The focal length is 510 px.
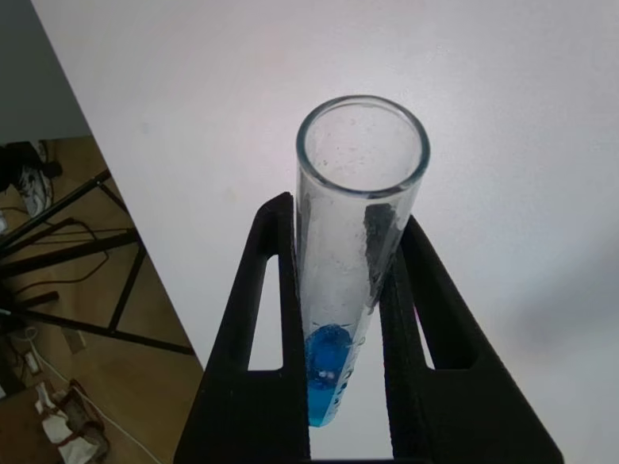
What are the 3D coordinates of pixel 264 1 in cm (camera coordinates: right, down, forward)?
(-3.0, -15.3, 33.9)

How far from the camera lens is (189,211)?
1.371ft

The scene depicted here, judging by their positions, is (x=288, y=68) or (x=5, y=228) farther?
(x=5, y=228)

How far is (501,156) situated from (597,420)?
15.1 cm

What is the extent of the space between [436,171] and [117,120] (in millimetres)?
291

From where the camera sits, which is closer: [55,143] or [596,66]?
[596,66]

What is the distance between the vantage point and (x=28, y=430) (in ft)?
7.05

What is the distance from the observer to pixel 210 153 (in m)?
0.39

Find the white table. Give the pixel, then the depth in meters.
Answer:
[582, 226], 0.262 meters

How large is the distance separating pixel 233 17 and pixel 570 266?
10.51 inches

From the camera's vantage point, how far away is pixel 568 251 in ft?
0.88

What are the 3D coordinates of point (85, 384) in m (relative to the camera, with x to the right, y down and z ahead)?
(-0.958, 0.651, 2.146)

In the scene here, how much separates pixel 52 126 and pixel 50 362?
5.721 feet

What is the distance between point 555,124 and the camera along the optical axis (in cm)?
26.0

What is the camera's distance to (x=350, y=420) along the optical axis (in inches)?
14.57

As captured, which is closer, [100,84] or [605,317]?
[605,317]

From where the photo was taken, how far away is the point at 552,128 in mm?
261

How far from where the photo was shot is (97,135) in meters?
0.47
